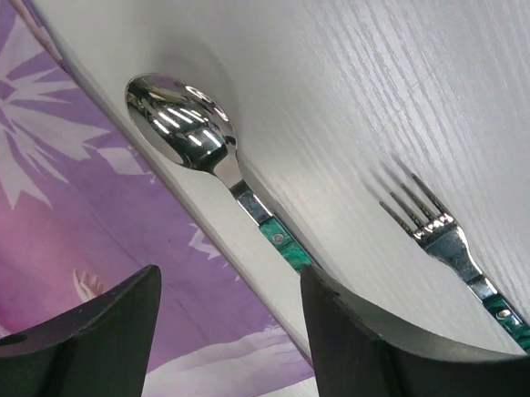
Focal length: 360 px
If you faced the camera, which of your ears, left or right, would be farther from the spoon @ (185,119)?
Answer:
left
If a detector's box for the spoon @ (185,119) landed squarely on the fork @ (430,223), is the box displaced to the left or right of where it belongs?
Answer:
right
